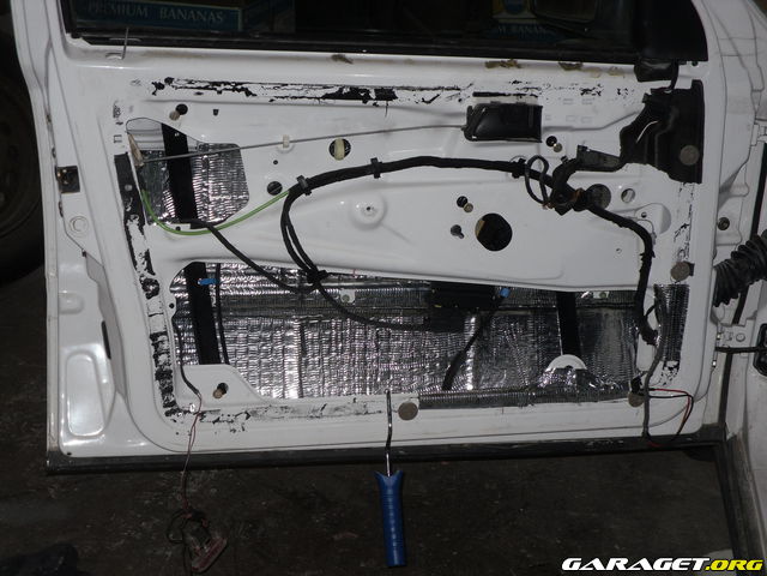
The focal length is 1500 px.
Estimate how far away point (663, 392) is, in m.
2.306
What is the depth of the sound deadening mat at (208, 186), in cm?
217.4
